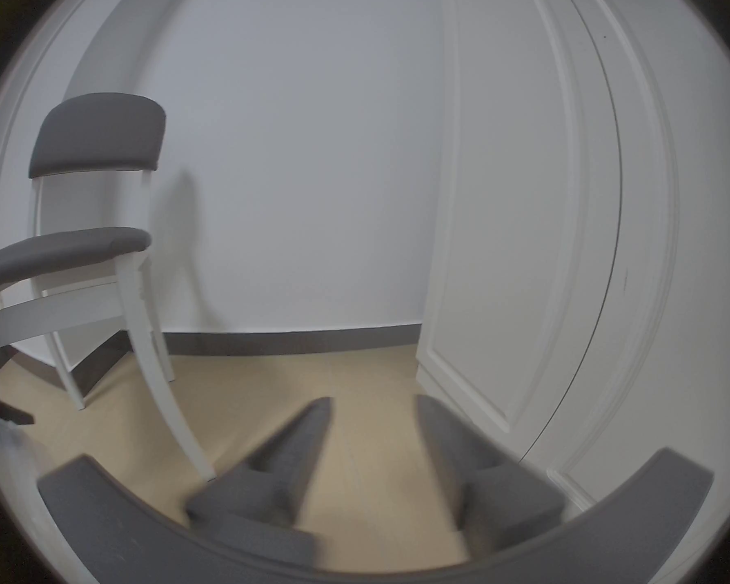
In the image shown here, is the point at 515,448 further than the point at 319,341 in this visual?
No

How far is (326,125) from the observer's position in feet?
1.756

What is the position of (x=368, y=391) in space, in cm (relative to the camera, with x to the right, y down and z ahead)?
(1.0, 28.8, 57.8)

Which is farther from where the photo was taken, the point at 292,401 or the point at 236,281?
the point at 236,281

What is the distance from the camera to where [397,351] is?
798mm

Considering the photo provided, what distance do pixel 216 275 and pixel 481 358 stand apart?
0.739m

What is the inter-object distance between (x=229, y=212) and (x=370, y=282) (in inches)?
19.79

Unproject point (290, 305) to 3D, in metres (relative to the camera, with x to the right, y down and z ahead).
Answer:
(-0.243, 0.044, 0.670)

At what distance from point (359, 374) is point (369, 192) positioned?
580 mm

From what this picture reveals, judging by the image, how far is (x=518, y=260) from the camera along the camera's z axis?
28.5 cm

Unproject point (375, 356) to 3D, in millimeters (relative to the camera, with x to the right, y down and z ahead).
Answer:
(36, 237, 754)

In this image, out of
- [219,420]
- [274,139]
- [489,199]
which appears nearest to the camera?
[489,199]

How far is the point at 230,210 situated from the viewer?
53.4 cm

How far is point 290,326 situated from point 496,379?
61.2 cm

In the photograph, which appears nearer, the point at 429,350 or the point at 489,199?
the point at 489,199

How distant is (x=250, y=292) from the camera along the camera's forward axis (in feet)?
2.034

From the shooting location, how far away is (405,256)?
2.402 feet

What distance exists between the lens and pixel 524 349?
0.277m

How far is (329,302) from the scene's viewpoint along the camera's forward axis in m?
0.705

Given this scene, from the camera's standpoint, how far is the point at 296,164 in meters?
0.550

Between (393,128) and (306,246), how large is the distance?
488 mm

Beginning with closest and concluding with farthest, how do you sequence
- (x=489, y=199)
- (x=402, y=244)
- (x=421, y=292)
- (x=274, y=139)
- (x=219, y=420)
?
(x=489, y=199)
(x=219, y=420)
(x=274, y=139)
(x=402, y=244)
(x=421, y=292)

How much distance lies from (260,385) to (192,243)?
1.546ft
